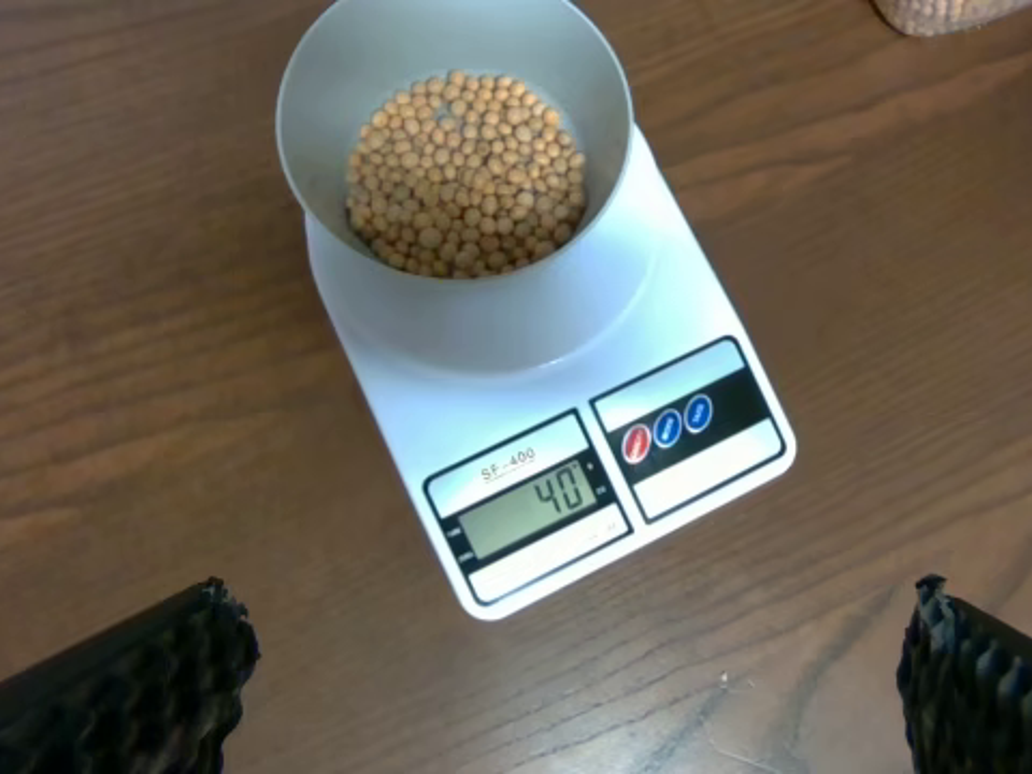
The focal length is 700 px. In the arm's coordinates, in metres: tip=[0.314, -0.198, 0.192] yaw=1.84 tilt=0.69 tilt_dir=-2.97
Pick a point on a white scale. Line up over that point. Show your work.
White scale: at (568, 454)
Going straight down, the gripper lands at: (536, 580)
Gap right in the picture ≈ 0.011 m
Gap up in the picture ≈ 0.049 m
Picture right, in the arm's axes = (cos(yaw), sin(yaw)) = (cos(1.84), sin(1.84)) = (-0.266, 0.964)
Picture up, in the arm's axes = (-sin(yaw), cos(yaw)) = (-0.964, -0.266)
Move = gap right · picture right + gap up · picture up = 0.011 · (-0.266, 0.964) + 0.049 · (-0.964, -0.266) = (-0.050, -0.002) m
Goal = tip + move = (0.314, -0.198) + (-0.050, -0.002) = (0.264, -0.200) m
Length of the move = √((-0.050)² + (-0.002)²) = 0.050 m
Lined up already (within 0.02 m)? 0.050 ≥ 0.02, so no
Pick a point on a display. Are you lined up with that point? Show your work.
Display: at (555, 495)
Going straight down, the gripper lands at: (536, 580)
Gap right in the picture ≈ 0.006 m
Gap up in the picture ≈ 0.034 m
Picture right, in the arm's axes = (cos(yaw), sin(yaw)) = (cos(1.84), sin(1.84)) = (-0.266, 0.964)
Picture up, in the arm's axes = (-sin(yaw), cos(yaw)) = (-0.964, -0.266)
Move = gap right · picture right + gap up · picture up = 0.006 · (-0.266, 0.964) + 0.034 · (-0.964, -0.266) = (-0.034, -0.003) m
Goal = tip + move = (0.314, -0.198) + (-0.034, -0.003) = (0.280, -0.201) m
Length of the move = √((-0.034)² + (-0.003)²) = 0.034 m
Lined up (within 0.02 m)? 0.034 ≥ 0.02, so no
